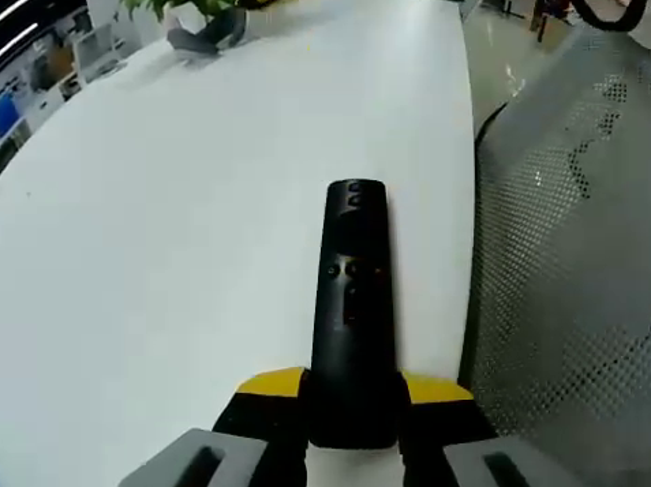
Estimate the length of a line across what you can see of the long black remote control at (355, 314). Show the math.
Physical size ≈ 3.5 cm
Endpoints: (315, 314), (392, 314)
Apparent size = 392 − 315 = 77 px
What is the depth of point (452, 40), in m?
0.47
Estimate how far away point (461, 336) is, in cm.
13.5
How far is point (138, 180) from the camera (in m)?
0.21
